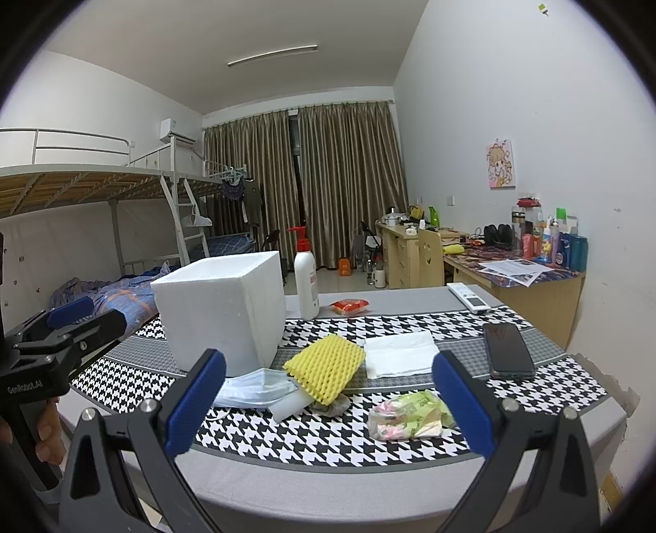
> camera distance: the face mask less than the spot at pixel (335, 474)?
No
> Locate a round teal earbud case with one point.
Not visible
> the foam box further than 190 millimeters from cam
Yes
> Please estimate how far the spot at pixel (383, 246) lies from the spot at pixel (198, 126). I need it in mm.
3810 millimeters
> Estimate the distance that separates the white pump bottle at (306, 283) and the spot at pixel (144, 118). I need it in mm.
3558 millimeters
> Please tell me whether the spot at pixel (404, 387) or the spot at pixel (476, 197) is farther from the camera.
The spot at pixel (476, 197)
